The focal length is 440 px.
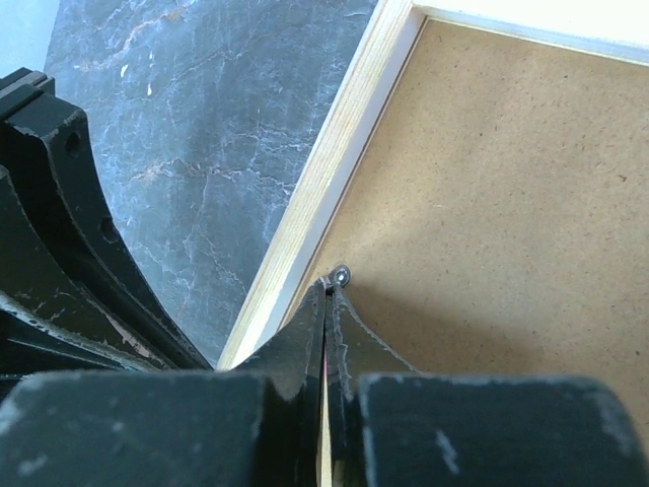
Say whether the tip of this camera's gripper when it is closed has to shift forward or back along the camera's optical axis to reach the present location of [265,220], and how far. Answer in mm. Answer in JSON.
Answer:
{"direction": "forward", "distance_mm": 49}

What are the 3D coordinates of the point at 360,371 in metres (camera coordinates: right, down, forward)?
(0.006, 0.023, 0.077)

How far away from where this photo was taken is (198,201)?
0.235 metres

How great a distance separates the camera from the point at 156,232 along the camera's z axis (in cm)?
26.0

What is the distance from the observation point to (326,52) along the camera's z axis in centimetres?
18.4

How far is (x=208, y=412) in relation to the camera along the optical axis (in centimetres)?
3.2

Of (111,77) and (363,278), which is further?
(111,77)

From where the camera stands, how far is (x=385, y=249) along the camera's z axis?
0.146 meters

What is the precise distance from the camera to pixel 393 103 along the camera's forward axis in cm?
14.8

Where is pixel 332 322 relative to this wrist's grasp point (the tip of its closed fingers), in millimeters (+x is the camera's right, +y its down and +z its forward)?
(1, 2, -43)

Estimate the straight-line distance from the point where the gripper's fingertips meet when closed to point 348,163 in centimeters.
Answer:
4.5

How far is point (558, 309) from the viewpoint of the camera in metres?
0.115

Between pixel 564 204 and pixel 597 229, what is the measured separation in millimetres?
11

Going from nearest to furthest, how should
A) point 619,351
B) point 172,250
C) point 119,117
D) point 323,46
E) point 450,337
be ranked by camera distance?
point 619,351, point 450,337, point 323,46, point 172,250, point 119,117

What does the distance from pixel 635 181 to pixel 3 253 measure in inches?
6.25

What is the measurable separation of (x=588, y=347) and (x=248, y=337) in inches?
4.41

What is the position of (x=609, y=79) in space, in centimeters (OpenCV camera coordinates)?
(7.5, -4.3, 11.4)

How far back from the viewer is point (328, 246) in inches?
6.23

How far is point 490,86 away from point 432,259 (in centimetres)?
5.5

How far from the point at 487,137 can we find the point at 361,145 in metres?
0.042

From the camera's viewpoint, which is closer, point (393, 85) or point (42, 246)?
point (42, 246)

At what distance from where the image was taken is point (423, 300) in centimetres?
13.7

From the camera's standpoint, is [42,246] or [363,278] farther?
[363,278]

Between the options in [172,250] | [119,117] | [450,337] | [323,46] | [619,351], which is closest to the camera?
[619,351]

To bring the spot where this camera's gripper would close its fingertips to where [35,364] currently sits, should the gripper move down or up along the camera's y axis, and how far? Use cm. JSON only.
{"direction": "down", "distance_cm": 2.3}

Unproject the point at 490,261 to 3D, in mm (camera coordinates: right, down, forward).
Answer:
(48, 5, 126)

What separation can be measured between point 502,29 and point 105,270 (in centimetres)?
14.5
